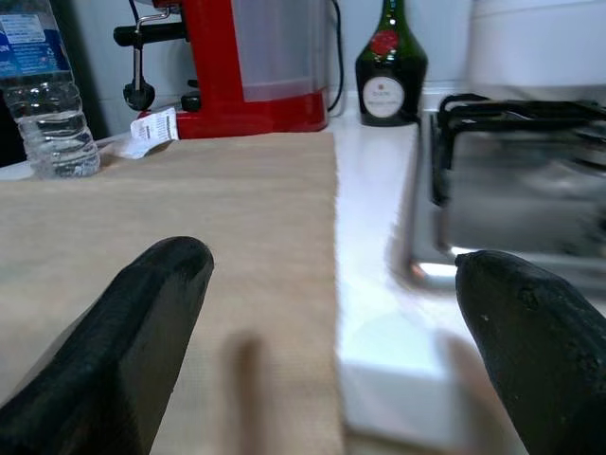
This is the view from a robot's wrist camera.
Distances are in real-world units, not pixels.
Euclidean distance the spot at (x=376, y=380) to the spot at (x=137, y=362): 3.7 inches.
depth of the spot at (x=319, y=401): 5.1 inches.
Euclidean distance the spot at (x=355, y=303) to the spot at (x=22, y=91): 14.6 inches.
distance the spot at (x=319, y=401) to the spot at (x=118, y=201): 9.4 inches.
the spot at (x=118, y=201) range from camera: 11.7 inches.
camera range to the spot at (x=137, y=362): 2.5 inches.
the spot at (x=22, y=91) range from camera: 13.6 inches.
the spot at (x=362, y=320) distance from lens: 5.9 inches.
